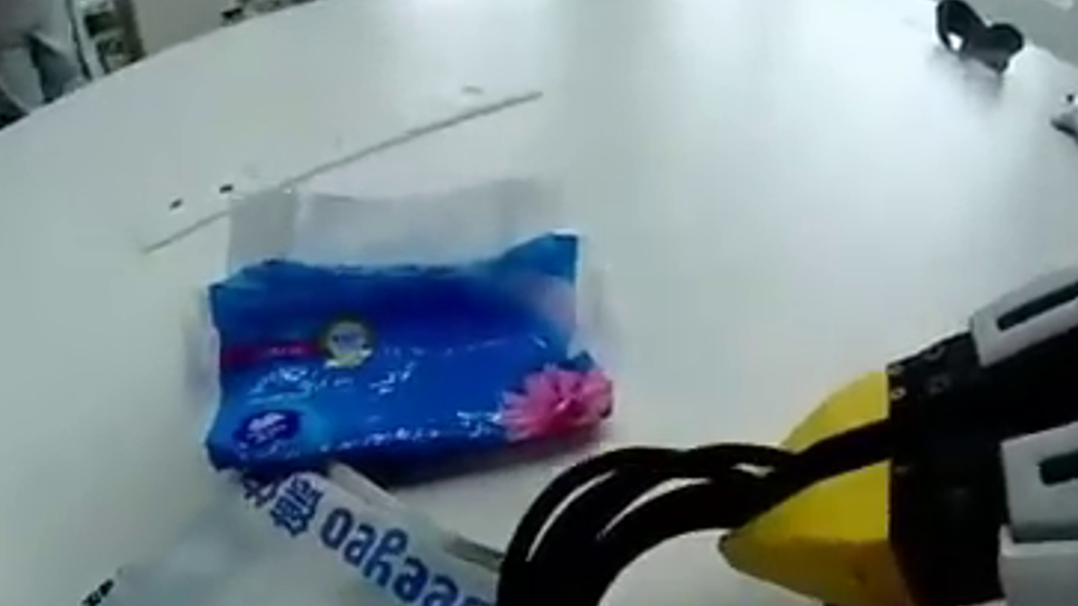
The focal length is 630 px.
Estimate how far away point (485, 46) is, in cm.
52.7
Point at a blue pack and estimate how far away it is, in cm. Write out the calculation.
Location: (354, 363)
Endpoints: (220, 370), (572, 339)
Apparent span = √((572 - 220)² + (370 - 339)²) = 353 px
Physical span ≈ 12.3 cm
Depth = focal length × physical span / apparent span = 630 × 12.3 / 353 = 22.0 cm
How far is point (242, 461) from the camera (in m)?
0.182
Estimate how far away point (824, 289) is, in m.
0.263
